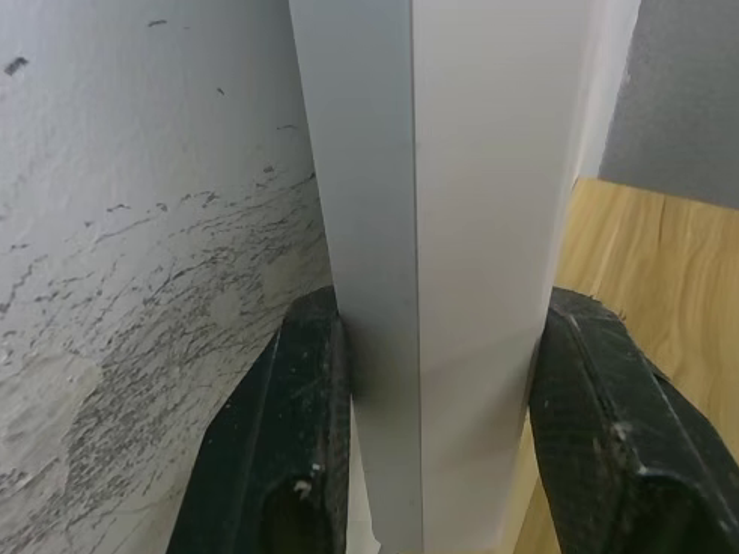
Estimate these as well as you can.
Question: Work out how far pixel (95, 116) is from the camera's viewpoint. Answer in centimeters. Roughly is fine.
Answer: 7

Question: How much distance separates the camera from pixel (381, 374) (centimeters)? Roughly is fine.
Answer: 9

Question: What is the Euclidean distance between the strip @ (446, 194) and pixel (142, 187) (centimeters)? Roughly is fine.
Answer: 4

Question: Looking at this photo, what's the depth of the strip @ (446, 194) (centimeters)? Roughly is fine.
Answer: 7

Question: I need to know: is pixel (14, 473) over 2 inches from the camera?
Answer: Yes.

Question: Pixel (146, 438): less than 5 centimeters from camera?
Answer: No.

